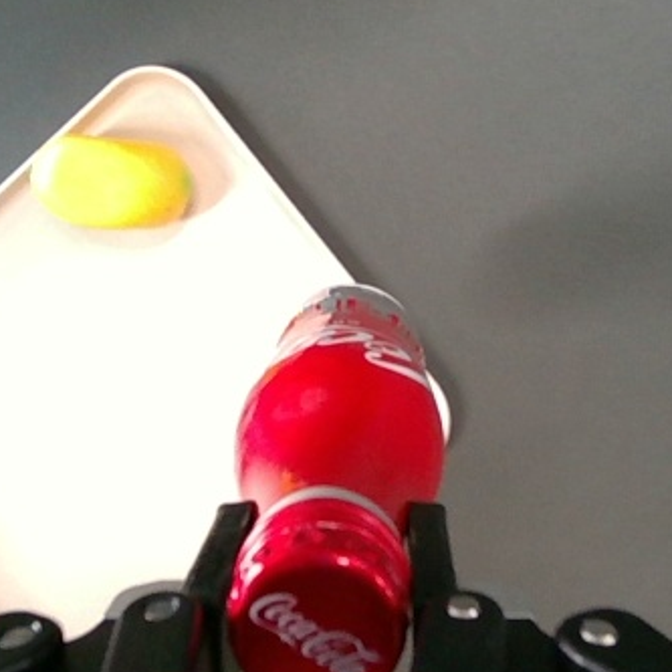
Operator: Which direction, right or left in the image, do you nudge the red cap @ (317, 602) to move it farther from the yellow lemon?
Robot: Right
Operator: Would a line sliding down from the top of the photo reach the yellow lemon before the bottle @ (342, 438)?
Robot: Yes
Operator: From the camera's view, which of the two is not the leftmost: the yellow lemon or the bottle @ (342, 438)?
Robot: The bottle
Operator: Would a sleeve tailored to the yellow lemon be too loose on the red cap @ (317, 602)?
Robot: Yes
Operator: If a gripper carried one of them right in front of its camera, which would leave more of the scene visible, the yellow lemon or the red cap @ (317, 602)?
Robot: The red cap
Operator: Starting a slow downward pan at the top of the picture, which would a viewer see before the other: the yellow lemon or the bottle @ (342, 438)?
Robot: The yellow lemon
